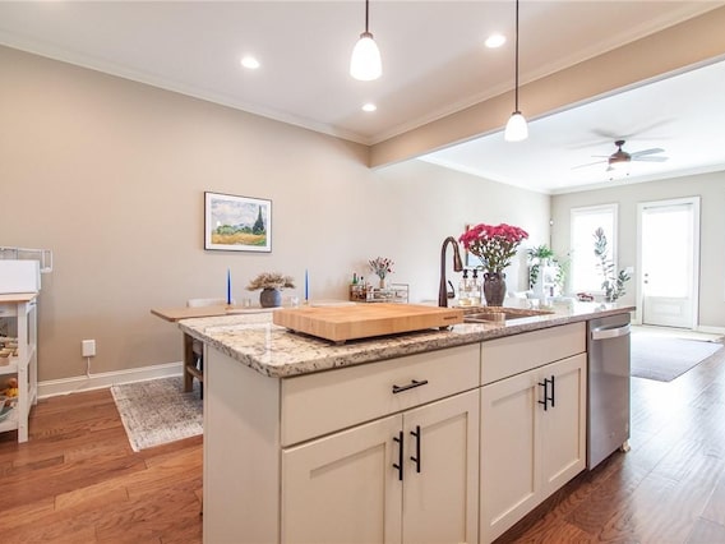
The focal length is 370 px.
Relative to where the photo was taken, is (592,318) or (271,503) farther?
(592,318)

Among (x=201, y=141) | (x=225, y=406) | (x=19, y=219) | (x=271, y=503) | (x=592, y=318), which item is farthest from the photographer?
(x=201, y=141)

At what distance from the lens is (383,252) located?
519 cm

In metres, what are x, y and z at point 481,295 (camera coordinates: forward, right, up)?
(2.07, 0.67, -0.13)

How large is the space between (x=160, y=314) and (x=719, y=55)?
4113mm

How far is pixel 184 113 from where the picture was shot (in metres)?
3.59

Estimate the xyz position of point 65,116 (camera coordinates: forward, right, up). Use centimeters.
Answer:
(305, -242, 127)

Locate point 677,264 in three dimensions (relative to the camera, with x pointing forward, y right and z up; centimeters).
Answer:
(662, 567, 13)

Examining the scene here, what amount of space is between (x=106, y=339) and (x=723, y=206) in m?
8.85

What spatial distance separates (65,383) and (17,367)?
0.98 m

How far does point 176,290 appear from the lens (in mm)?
3552

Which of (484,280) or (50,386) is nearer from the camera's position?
(484,280)

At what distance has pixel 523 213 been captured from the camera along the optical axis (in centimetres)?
764

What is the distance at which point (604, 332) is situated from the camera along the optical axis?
6.33ft

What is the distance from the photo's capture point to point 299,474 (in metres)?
0.87

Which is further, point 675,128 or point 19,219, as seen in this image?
point 675,128

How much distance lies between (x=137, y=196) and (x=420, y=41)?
2.74 metres

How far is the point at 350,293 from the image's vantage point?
4.79 meters

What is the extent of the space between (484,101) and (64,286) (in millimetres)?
4130

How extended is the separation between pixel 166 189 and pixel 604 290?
7.72 meters

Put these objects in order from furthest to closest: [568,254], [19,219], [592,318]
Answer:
[568,254] > [19,219] > [592,318]

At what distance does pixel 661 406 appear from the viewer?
294 cm

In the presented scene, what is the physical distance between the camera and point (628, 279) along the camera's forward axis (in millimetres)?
7012
